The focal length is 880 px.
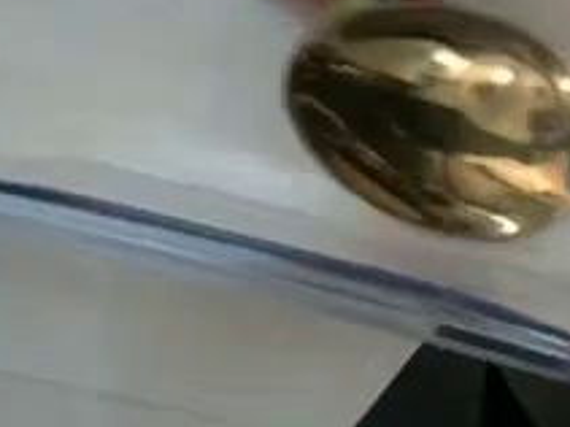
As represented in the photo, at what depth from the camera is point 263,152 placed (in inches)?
7.19

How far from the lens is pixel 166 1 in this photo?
182 millimetres

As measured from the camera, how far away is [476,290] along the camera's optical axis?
0.589ft

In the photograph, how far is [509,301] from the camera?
179 mm

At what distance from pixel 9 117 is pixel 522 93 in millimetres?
105

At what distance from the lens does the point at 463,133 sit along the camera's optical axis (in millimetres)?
155

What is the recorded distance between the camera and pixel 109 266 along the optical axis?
0.191 meters

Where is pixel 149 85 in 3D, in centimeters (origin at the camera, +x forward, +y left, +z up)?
(18.4, 2.7, 2.6)

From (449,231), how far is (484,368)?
0.260 feet

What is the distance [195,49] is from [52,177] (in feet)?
0.132

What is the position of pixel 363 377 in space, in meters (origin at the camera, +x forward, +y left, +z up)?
(0.186, -0.017, -0.035)

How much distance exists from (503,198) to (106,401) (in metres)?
0.096

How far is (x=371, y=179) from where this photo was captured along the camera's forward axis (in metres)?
0.160

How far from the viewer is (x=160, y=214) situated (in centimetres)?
18.8

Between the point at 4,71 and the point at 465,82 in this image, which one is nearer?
the point at 465,82

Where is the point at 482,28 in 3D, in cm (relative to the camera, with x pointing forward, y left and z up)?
(15.6, -3.6, 3.4)

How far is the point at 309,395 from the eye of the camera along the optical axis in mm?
188

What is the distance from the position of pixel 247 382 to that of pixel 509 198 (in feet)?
0.227

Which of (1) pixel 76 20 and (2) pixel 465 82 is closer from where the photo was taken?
(2) pixel 465 82
